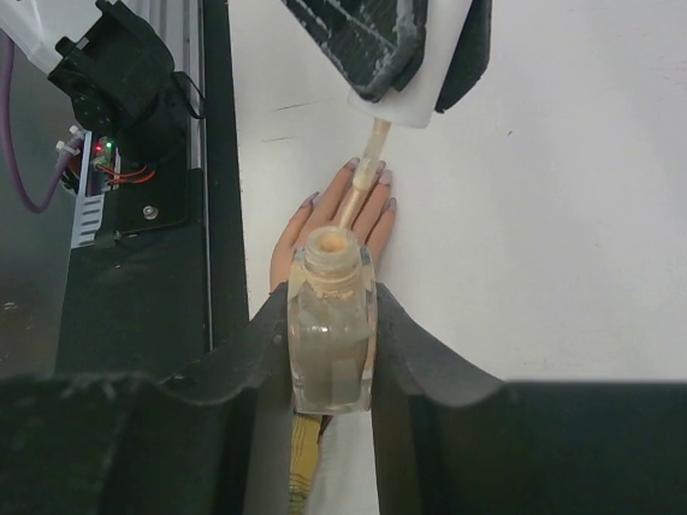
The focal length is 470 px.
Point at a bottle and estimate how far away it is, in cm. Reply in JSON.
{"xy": [332, 289], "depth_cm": 10.8}
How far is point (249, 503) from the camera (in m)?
0.072
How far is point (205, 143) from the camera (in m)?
0.489
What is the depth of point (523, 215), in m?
0.418
